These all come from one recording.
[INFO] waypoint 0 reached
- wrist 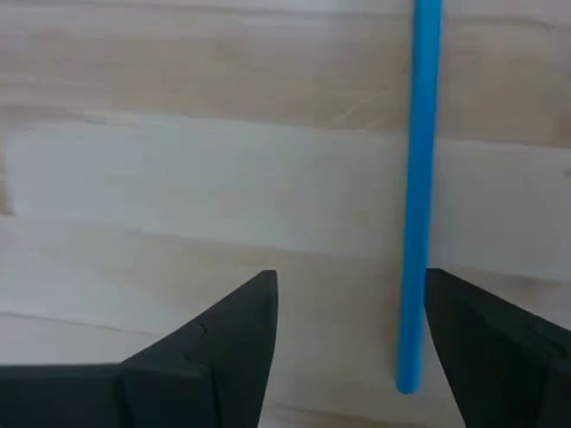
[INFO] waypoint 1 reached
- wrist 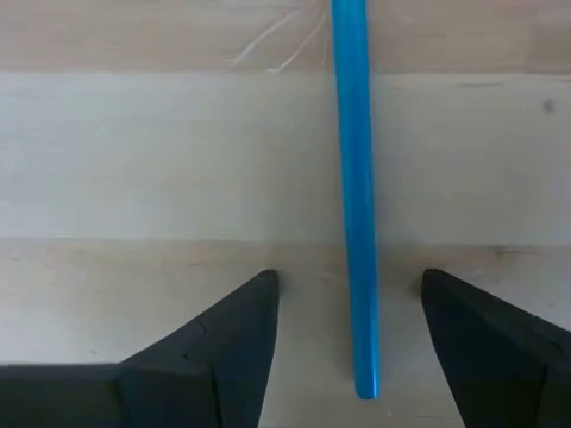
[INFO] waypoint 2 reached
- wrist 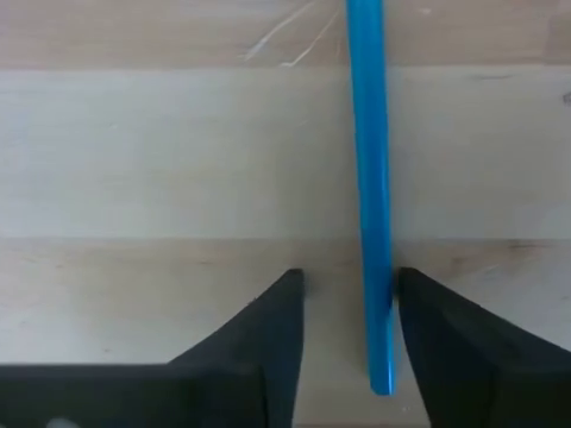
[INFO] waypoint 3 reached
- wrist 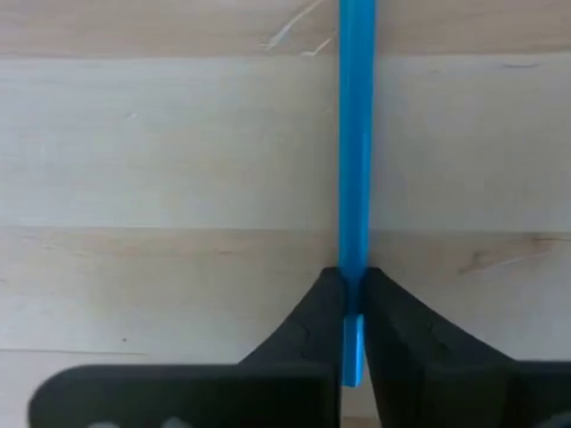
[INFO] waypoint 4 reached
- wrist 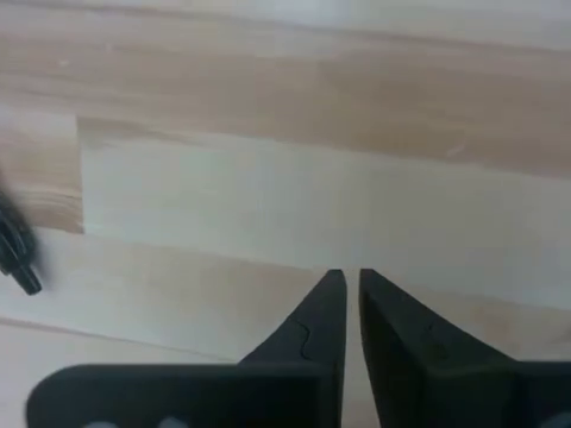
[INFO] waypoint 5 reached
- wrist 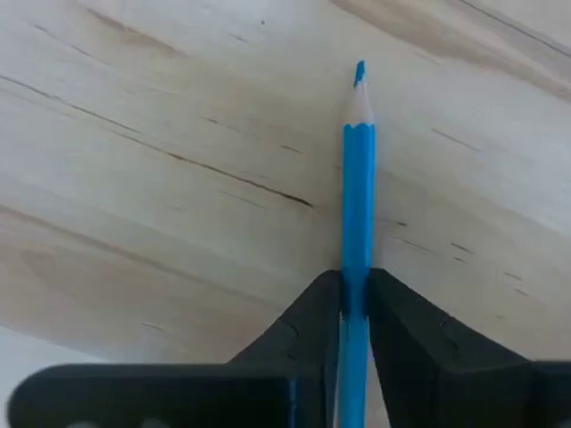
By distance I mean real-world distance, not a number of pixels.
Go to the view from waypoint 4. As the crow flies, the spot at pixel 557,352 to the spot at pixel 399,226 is 7.3 centimeters.
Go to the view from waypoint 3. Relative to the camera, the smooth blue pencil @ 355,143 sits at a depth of 8.4 centimeters.
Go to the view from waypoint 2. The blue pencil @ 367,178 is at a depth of 8.7 centimeters.
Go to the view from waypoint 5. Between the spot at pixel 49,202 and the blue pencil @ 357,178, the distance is 7.1 centimeters.
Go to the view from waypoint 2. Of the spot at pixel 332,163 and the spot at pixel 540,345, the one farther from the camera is the spot at pixel 332,163.
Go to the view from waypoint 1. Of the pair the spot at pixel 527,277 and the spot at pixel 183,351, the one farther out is the spot at pixel 527,277.
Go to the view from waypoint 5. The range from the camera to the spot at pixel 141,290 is 10.0 centimeters.
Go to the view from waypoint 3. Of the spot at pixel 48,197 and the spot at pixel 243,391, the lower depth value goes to the spot at pixel 243,391.
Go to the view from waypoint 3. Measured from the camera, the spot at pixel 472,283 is 9.7 centimeters away.
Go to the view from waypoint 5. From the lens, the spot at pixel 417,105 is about 8.4 centimeters away.
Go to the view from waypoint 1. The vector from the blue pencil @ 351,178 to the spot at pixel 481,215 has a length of 3.5 centimeters.
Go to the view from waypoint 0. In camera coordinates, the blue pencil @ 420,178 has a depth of 12.1 centimeters.
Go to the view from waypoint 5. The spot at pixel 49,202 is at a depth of 9.2 centimeters.
